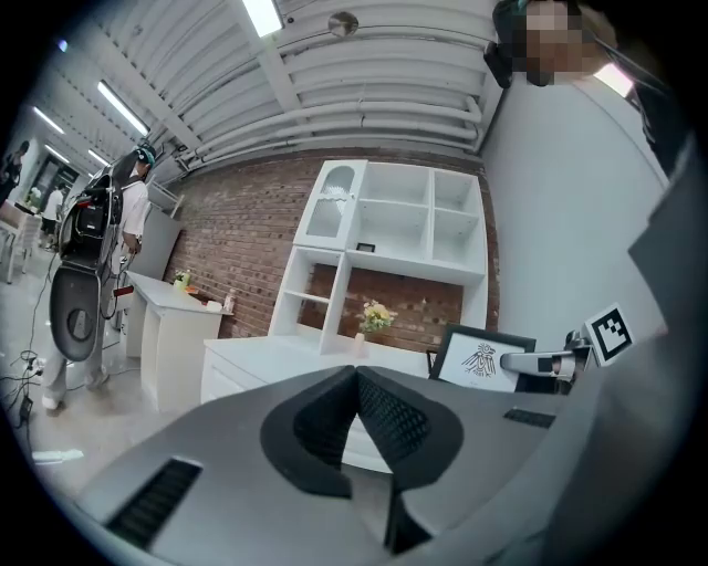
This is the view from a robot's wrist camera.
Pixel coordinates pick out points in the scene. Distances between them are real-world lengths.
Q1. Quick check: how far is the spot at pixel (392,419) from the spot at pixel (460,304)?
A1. roughly 110.1 centimeters

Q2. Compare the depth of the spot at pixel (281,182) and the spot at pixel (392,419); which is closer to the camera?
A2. the spot at pixel (392,419)

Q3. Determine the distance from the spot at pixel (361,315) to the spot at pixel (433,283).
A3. roughly 50.1 centimeters

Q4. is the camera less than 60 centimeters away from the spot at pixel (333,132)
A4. no

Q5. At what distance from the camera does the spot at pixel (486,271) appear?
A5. roughly 66.5 centimeters

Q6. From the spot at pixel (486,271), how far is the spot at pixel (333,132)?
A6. roughly 180.6 centimeters

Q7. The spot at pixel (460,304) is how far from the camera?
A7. roughly 94.5 centimeters

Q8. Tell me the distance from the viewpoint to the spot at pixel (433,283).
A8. roughly 100.1 centimeters

